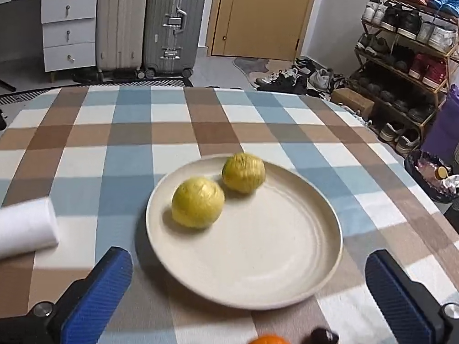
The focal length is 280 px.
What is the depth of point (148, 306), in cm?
20.5
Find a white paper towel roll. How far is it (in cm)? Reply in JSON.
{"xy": [16, 229], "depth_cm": 18.4}
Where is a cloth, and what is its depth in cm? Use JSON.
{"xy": [94, 149], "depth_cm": 34.8}
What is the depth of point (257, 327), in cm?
21.0
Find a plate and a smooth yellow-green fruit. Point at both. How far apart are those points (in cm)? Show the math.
Plate: pixel (272, 248), depth ≈ 27.9 cm
Smooth yellow-green fruit: pixel (198, 200), depth ≈ 25.3 cm
Gap across the image ≈ 8.7 cm
Depth gap = 27.9 - 25.3 = 2.6 cm
Straight-line distance = √(gap across the image² + depth gap²) = √(8.7² + 2.6²) = 9.1 cm
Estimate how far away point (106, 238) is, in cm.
24.8
